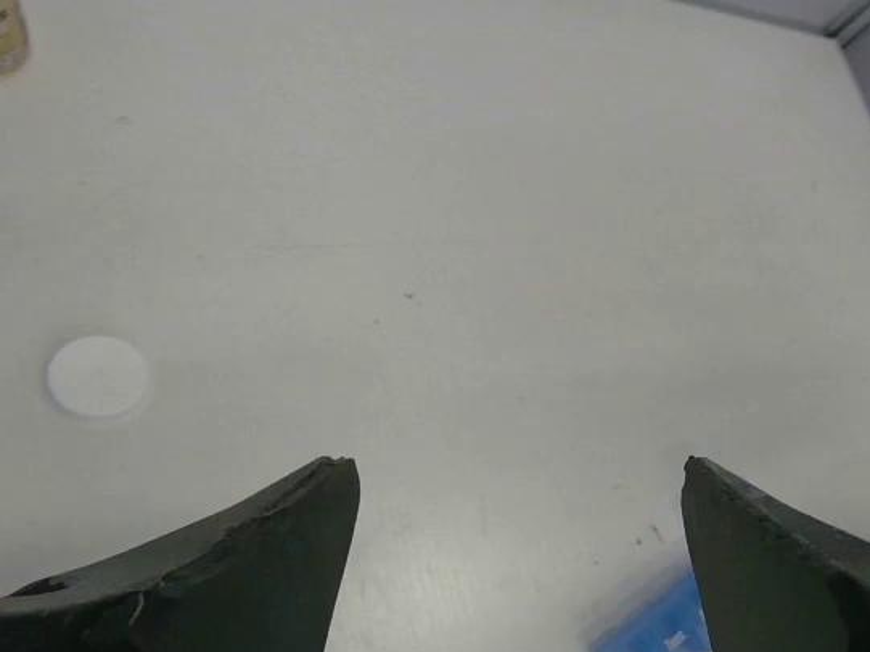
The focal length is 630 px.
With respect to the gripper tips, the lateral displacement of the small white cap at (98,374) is 8 in to the left.
